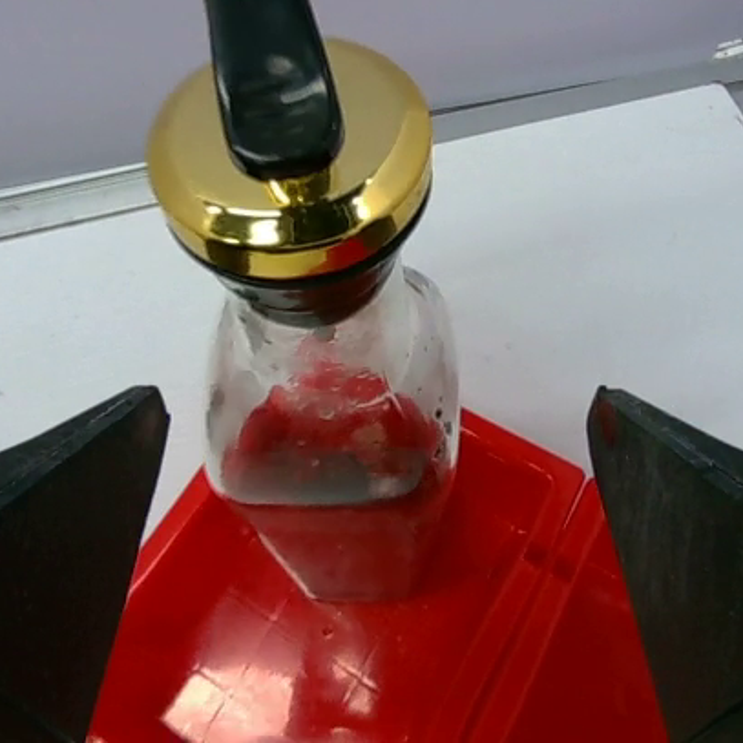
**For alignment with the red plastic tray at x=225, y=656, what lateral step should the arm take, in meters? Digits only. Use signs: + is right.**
-0.057

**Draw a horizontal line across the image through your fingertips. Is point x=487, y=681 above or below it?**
below

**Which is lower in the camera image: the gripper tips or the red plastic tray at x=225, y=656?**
the red plastic tray at x=225, y=656

